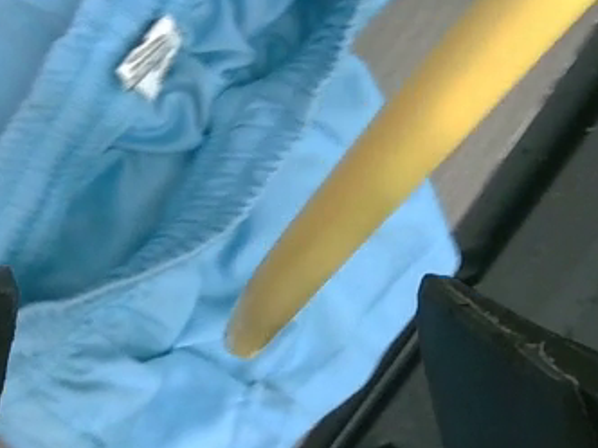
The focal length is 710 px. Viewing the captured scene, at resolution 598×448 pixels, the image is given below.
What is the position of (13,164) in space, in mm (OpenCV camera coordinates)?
(-108, -22, 259)

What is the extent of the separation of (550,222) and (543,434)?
11.93 inches

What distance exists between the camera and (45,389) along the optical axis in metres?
0.271

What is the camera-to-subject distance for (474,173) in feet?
1.201

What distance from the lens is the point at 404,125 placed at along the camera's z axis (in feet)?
0.312

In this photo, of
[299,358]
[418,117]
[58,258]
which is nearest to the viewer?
[418,117]

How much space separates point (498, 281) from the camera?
1.234ft

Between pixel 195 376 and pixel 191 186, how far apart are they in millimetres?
91

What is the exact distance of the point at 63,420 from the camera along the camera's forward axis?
0.277 meters

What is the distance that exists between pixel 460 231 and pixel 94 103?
198 mm

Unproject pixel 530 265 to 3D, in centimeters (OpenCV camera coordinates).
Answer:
(11.9, 2.1, 37.9)

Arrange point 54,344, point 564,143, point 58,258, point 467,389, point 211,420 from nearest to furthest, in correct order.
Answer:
point 467,389 → point 54,344 → point 58,258 → point 211,420 → point 564,143

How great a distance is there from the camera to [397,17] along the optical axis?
34.5cm

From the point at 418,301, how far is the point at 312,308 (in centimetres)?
20.3

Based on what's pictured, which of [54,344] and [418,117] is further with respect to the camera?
[54,344]

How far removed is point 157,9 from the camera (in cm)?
27.9

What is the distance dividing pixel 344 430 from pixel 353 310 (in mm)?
66

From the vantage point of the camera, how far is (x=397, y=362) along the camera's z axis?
1.230 feet

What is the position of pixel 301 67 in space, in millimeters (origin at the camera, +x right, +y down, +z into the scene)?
(1, -64, 288)

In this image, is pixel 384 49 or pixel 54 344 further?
pixel 384 49

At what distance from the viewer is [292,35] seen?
12.06 inches

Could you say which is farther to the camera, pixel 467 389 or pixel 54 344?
pixel 54 344

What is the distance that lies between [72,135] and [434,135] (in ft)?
0.696
